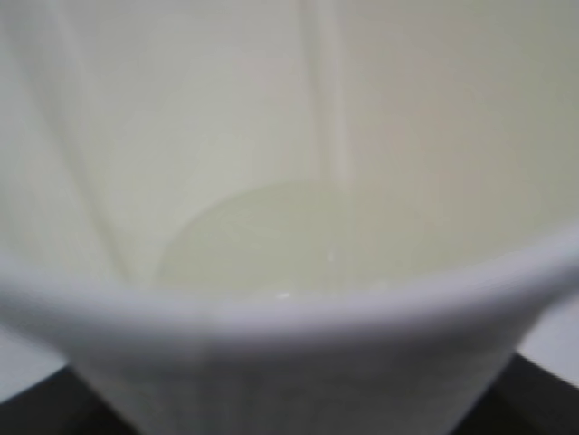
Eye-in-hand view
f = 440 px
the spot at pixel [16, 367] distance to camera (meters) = 0.255
